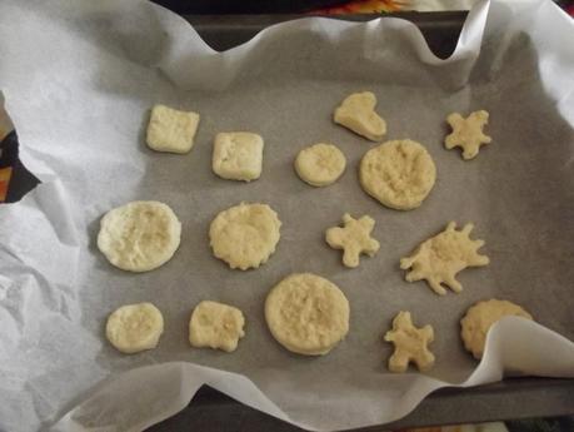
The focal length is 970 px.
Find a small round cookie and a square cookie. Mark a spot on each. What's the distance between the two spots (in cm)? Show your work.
Small round cookie: at (139, 236), depth ≈ 66.4 cm
Square cookie: at (171, 129), depth ≈ 69.9 cm
Difference across the image ≈ 7.8 cm
Depth difference = 69.9 − 66.4 = 3.5 cm
Distance = √(difference across the image² + depth difference²) = √(7.8² + 3.5²) = 8.5 cm
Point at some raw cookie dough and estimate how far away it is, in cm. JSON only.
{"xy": [444, 258], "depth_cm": 65.8}
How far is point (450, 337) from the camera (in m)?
0.636
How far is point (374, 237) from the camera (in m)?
0.673
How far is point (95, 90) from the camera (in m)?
0.700
